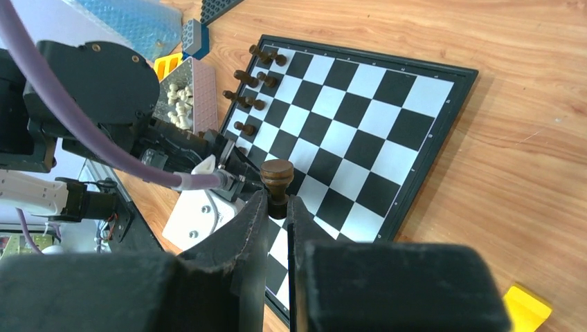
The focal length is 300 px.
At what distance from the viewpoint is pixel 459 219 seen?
265 mm

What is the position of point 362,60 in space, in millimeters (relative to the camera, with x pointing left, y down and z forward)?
(-82, -119, 340)

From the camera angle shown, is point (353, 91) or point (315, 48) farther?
point (315, 48)

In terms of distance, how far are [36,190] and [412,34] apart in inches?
24.99

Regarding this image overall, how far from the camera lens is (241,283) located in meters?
0.07

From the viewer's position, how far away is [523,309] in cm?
21.0

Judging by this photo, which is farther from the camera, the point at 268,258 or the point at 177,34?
the point at 177,34

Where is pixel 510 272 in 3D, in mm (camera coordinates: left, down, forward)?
(-176, 87, 236)

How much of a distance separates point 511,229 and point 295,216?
22.6 centimetres

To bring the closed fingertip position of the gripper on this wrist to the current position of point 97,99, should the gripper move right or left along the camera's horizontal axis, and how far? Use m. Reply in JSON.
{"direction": "left", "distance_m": 0.109}

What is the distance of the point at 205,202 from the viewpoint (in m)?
0.20

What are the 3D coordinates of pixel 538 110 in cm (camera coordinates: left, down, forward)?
(-20.8, -4.5, 24.7)

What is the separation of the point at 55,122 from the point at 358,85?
0.28 metres

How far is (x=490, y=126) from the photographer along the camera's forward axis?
0.27 metres

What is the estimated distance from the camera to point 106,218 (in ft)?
2.21

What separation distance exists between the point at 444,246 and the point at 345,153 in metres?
0.30

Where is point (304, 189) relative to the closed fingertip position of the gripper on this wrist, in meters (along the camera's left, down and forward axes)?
(-0.023, 0.012, 0.201)

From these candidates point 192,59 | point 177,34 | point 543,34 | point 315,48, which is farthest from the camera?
point 177,34

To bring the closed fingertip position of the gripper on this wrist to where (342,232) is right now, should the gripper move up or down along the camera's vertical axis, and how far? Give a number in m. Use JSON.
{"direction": "down", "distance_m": 0.053}

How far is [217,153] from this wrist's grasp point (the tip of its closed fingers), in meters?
0.13

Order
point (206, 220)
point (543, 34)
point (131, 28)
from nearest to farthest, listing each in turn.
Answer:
point (206, 220), point (543, 34), point (131, 28)

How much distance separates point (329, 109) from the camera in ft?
1.16

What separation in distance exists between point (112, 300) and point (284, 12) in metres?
0.51

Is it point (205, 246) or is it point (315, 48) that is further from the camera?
point (315, 48)

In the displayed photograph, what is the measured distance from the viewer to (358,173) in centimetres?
31.3

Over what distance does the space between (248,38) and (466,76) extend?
372 millimetres

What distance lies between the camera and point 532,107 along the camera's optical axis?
24.9cm
